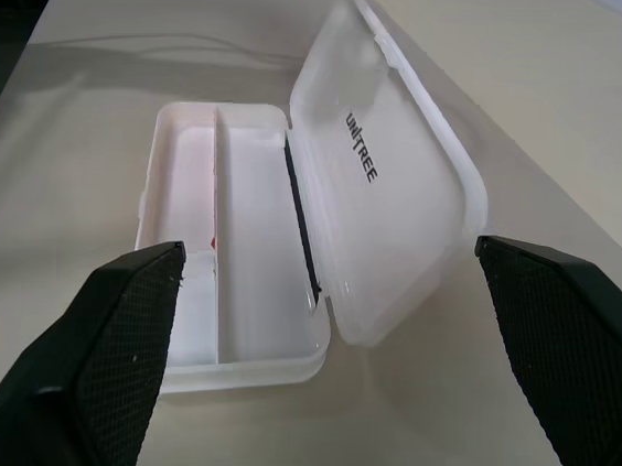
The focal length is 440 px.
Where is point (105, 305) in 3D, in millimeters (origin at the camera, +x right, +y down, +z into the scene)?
(-31, 11, 65)

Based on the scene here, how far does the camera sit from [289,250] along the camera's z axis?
0.240 m

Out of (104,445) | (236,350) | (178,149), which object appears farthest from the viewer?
(178,149)

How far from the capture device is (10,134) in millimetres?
293

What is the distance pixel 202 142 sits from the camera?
0.299 meters

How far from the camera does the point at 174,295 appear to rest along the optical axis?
0.098m

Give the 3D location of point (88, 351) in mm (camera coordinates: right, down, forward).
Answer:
(-30, 16, 57)

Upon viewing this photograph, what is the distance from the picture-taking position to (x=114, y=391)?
0.063 m

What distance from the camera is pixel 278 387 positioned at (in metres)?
0.185

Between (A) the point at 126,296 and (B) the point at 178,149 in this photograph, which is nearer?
(A) the point at 126,296

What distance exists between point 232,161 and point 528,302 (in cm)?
23.9

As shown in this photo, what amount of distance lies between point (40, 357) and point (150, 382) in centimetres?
2.4

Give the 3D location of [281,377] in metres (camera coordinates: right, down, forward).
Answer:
(-0.012, 0.061, 0.185)

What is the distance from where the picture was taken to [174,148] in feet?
0.960

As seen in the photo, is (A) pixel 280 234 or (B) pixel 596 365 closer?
(B) pixel 596 365

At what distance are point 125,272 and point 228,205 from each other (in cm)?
19.4

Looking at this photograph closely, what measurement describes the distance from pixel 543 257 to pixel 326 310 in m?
0.141

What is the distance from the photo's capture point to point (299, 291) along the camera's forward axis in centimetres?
22.0

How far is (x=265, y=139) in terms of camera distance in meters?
0.313

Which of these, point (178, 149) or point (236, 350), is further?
point (178, 149)

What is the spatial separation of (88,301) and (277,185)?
0.218 metres

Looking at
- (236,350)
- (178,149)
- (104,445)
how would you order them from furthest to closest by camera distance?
(178,149)
(236,350)
(104,445)
